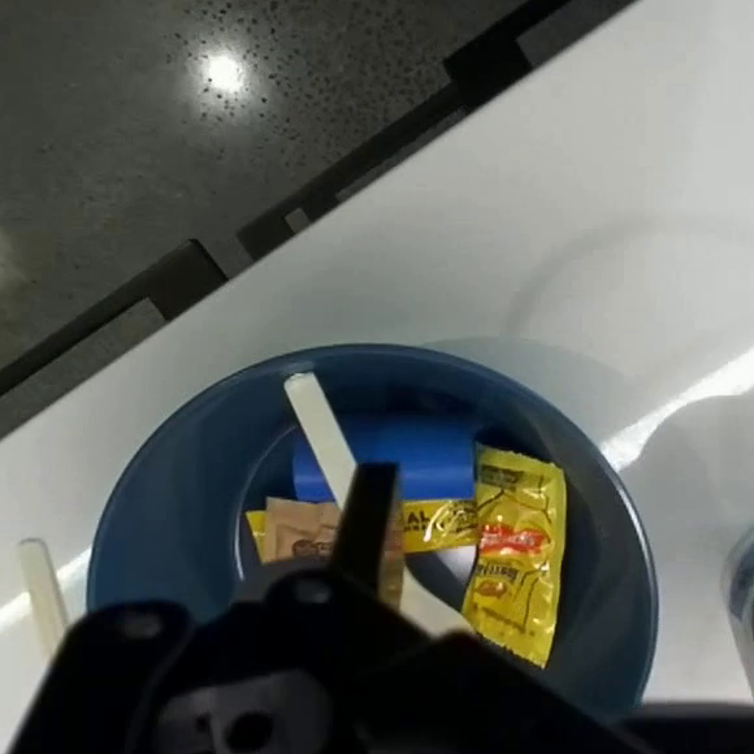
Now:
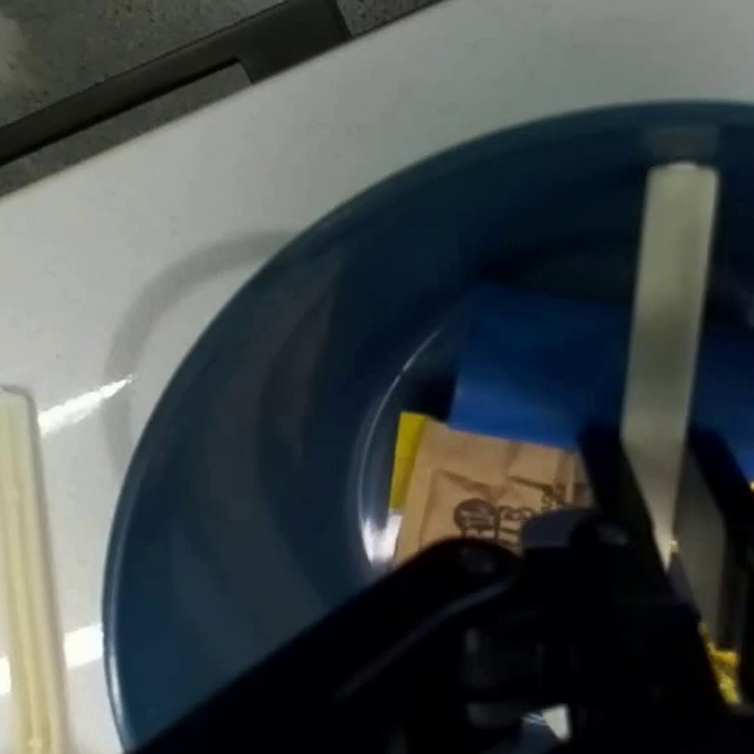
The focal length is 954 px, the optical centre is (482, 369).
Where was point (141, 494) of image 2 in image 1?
[101, 577]
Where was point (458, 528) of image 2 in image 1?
[295, 556]
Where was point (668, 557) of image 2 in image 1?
[392, 559]
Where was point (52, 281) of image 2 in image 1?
[48, 473]
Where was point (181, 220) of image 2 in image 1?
[113, 425]
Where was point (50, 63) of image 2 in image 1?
[34, 256]
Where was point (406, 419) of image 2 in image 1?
[254, 512]
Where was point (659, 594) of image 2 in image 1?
on the gripper
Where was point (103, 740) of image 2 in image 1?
hidden
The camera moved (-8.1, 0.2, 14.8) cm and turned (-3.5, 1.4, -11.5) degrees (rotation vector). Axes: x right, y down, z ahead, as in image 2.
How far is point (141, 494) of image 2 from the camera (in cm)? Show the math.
Same point in image 1: (101, 577)
Lens distortion: small
With the camera's turn undone = (101, 577) rotated by (3.5, -1.4, 11.5) degrees = (49, 437)
Disparity in x = 49 - 141 = -92 px
Pixels from centre = 49 - 482 = -433 px
Depth = (focal length * move right - pixels from centre * move ahead) / disparity = (954 * (-8.1) - (-433) * 14.8) / (-92) = (-7727.4 - (-6408.4)) / (-92) = -1319 / (-92) = 14.3 cm
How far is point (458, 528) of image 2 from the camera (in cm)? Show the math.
Same point in image 1: (295, 556)
Lens distortion: small
With the camera's turn undone = (295, 556) rotated by (3.5, -1.4, 11.5) degrees = (245, 454)
Disparity in x = 245 - 458 = -213 px
Pixels from centre = 245 - 482 = -237 px
Depth = (focal length * move right - pixels from centre * move ahead) / disparity = (954 * (-8.1) - (-237) * 14.8) / (-213) = (-7727.4 - (-3507.6)) / (-213) = -4219.8 / (-213) = 19.8 cm
